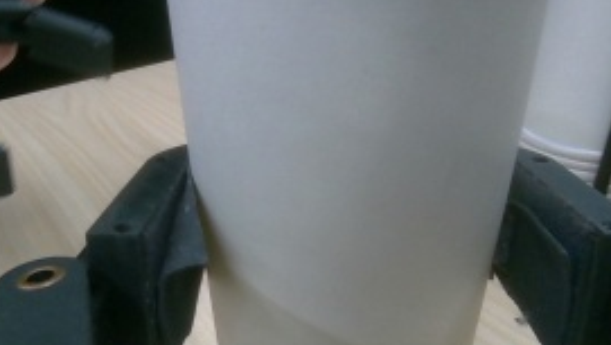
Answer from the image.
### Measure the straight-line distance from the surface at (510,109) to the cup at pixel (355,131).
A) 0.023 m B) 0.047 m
A) 0.023 m

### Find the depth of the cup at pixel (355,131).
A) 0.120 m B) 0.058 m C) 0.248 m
B) 0.058 m

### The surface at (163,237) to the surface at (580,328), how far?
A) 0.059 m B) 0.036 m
A) 0.059 m

